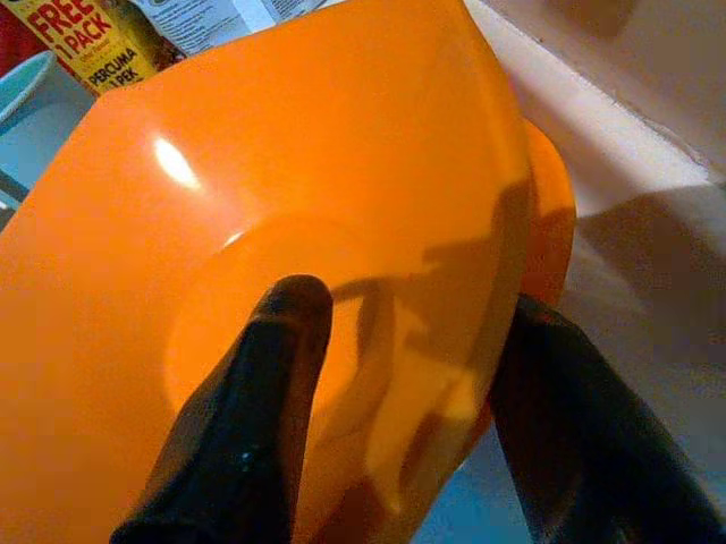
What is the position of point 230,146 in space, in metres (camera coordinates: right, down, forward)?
(-0.055, -0.050, 0.190)

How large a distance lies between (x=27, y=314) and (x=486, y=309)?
0.594 ft

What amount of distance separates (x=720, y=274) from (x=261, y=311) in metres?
0.093

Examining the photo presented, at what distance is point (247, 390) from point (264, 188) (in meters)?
0.140

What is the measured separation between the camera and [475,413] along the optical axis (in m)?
0.060

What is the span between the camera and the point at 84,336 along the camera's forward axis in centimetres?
18.0

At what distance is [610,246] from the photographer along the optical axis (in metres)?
0.119

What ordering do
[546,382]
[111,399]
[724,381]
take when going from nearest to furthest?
[546,382] < [724,381] < [111,399]

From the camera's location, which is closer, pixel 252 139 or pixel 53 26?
pixel 252 139

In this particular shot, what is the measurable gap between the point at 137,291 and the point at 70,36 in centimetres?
23.3

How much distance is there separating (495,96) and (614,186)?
0.182 feet

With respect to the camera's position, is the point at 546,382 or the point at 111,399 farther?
the point at 111,399

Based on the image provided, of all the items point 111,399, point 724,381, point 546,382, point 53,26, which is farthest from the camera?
point 53,26

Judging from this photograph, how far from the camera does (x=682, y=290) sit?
0.105 m

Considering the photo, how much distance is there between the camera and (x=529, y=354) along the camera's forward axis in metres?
0.073

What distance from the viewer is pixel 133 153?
0.194 m

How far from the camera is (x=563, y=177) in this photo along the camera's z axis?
0.403 feet

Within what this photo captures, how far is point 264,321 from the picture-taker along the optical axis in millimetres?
76

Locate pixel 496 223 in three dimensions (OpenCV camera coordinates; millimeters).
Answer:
(21, -7, 71)

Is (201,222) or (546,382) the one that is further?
(201,222)

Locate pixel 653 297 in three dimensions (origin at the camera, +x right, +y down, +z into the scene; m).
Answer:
(0.071, 0.008, 0.112)

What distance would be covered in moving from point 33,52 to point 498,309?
1.273 ft

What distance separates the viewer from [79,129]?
0.189 metres
